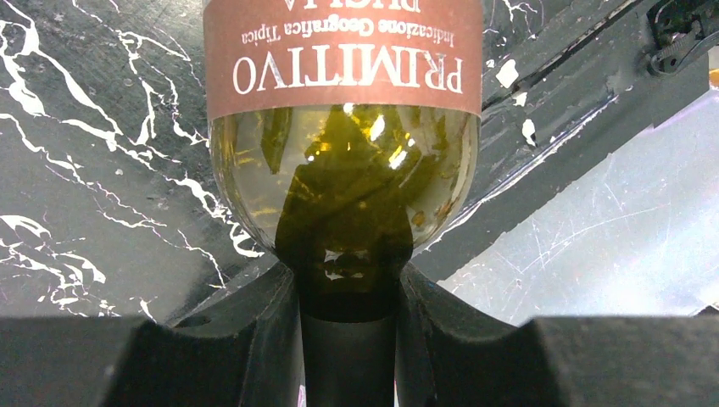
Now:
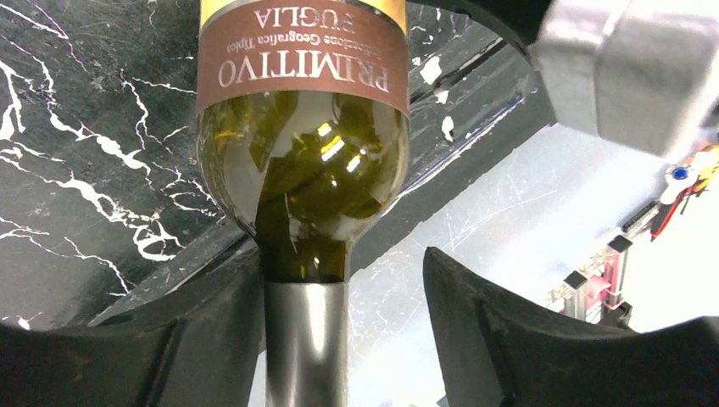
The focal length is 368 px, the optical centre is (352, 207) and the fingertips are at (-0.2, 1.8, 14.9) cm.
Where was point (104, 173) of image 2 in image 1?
[210, 173]
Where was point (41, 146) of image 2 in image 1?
[165, 149]
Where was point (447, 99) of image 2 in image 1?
[526, 101]
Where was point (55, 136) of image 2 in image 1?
[176, 140]
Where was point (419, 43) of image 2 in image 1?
[492, 45]
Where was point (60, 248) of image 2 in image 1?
[174, 239]
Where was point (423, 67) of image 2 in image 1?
[498, 71]
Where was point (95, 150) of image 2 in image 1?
[204, 153]
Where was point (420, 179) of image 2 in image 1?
[501, 185]
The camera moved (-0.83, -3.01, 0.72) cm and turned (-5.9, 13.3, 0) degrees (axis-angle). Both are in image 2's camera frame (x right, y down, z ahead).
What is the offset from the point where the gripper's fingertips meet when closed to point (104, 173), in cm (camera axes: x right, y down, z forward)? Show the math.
In image 1: (210, 173)
Lens distortion: small
Without the rotation = (210, 173) rotated by (5.9, -13.3, 0) degrees = (96, 127)
Disparity in y = 127 − 173 = -46 px
Pixels from centre = 127 − 207 = -80 px
Depth = (focal length × move down − pixels from centre × move ahead) ÷ disparity = (368 × (-3.01) − (-80) × 0.72) ÷ (-46) = (-1107.68 − (-57.6)) ÷ (-46) = -1050.08 ÷ (-46) = 22.8 cm
Right of the camera ≈ -15.6 cm
Down from the camera ≈ -2.1 cm
From the fingertips = (right, down, depth) − fingertips = (-15.6, -2.1, 22.8) − (-0.2, 1.8, 14.9) = (-15.4, -3.9, 7.9) cm
Between the fingers? no
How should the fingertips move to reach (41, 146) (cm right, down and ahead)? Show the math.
In image 1: (165, 149)
Lens distortion: small
Without the rotation = (165, 149) rotated by (5.9, -13.3, 0) degrees = (34, 96)
Disparity in y = 96 − 146 = -50 px
Pixels from centre = 96 − 207 = -111 px
Depth = (focal length × move down − pixels from centre × move ahead) ÷ disparity = (368 × (-3.01) − (-111) × 0.72) ÷ (-50) = (-1107.68 − (-79.92)) ÷ (-50) = -1027.76 ÷ (-50) = 20.6 cm
Right of the camera ≈ -17.8 cm
Down from the camera ≈ -3.5 cm
From the fingertips = (right, down, depth) − fingertips = (-17.8, -3.5, 20.6) − (-0.2, 1.8, 14.9) = (-17.6, -5.3, 5.7) cm
Between the fingers? no
